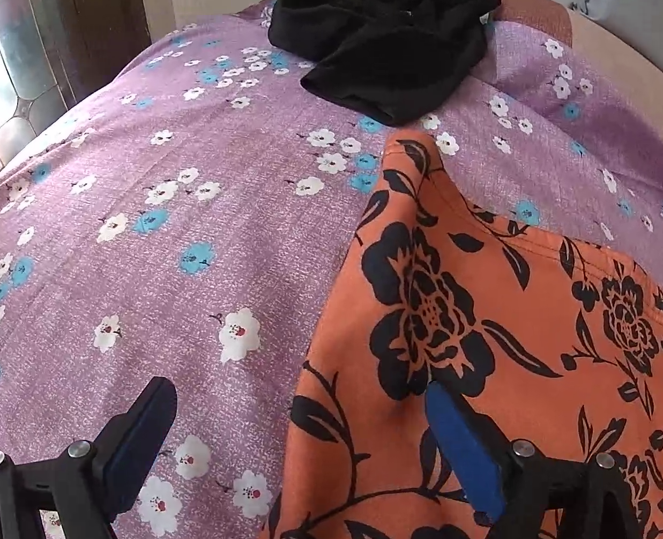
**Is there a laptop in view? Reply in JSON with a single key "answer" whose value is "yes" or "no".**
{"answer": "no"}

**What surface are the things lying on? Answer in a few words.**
A purple flowered sheet

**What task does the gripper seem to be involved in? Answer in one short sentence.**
It seems to be handling or folding clothes.

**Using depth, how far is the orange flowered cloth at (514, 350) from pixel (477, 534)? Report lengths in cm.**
8.4 centimetres.

